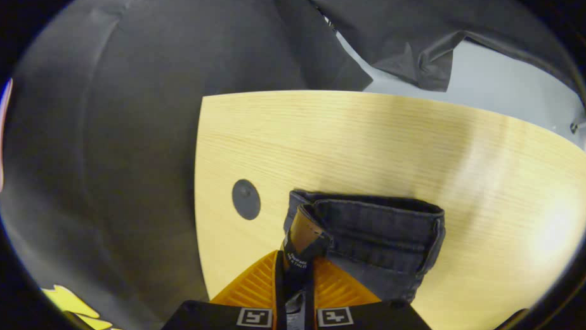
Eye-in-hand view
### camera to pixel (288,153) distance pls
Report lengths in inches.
Estimated at 7.4in.

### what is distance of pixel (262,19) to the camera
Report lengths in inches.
It's roughly 10.7in from the lens.

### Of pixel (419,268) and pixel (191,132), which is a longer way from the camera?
Pixel (191,132) lies farther out.

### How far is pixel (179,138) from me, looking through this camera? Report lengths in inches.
10.2in, roughly.

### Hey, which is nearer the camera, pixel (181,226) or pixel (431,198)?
It looks like pixel (431,198) is nearer.

